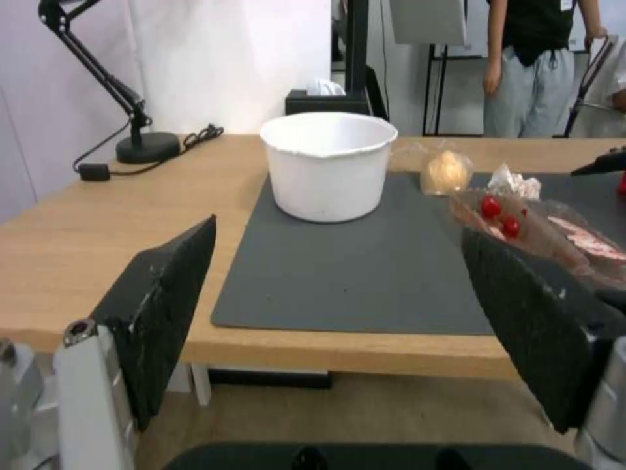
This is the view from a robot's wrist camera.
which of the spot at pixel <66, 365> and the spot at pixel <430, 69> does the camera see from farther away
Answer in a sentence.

That would be the spot at pixel <430, 69>.

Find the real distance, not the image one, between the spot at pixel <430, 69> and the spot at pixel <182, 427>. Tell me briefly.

Looks like 252.2 cm.

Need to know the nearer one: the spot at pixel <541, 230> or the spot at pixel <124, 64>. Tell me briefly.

The spot at pixel <541, 230>, it seems.

